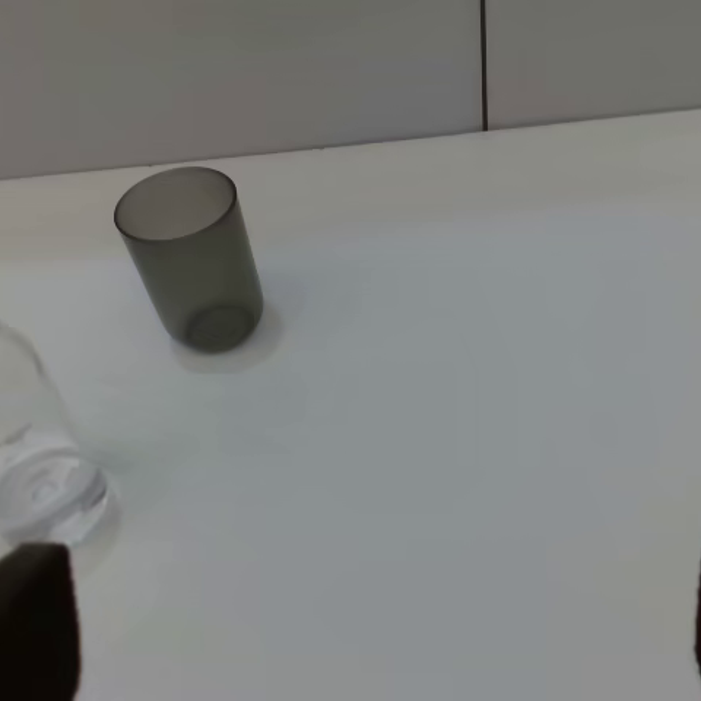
<question>Is the dark grey cup narrow enough relative to a 4 cm gripper opening? Write 1 for yes and 0 for no.</question>
<answer>0</answer>
<question>With the gripper camera fixed, should the dark grey cup be shifted right or left to centre it horizontally?</question>
<answer>Right.</answer>
